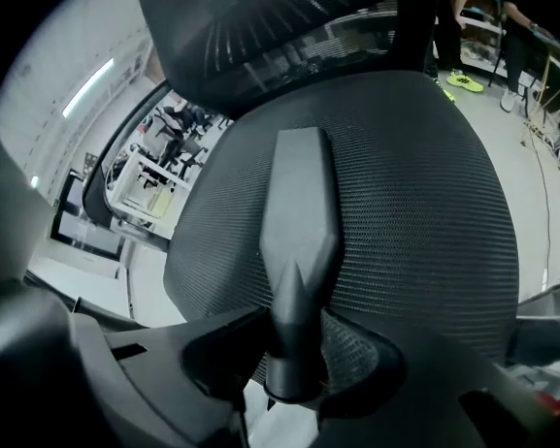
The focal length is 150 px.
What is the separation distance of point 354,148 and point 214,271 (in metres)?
0.20

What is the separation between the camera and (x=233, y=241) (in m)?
0.16

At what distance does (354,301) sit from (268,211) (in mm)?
90

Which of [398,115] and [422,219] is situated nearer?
[422,219]

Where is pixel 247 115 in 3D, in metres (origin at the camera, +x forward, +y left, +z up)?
(0.309, 0.079, 0.256)

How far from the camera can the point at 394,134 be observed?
0.357 ft

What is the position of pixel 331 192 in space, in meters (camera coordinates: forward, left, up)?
(0.110, -0.040, 0.025)

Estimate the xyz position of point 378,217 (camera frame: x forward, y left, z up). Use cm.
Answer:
(9.4, -7.2, 0.6)

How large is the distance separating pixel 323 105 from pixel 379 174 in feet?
0.51

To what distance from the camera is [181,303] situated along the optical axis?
184 millimetres

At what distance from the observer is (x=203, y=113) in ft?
8.70

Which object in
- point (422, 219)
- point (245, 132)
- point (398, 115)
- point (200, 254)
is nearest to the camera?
point (422, 219)

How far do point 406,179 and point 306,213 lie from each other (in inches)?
3.41

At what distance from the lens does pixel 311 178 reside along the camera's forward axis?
0.12 metres

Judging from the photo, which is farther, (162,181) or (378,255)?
(162,181)

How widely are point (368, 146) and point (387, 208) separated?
68mm

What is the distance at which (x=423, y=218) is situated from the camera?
76 mm

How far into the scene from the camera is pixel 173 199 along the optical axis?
7.047 ft

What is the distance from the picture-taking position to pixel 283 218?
0.385 feet

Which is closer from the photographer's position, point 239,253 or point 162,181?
point 239,253

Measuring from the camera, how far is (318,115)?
17.5cm

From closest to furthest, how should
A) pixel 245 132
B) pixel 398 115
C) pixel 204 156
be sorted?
pixel 398 115 → pixel 245 132 → pixel 204 156

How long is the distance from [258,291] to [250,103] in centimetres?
39.6
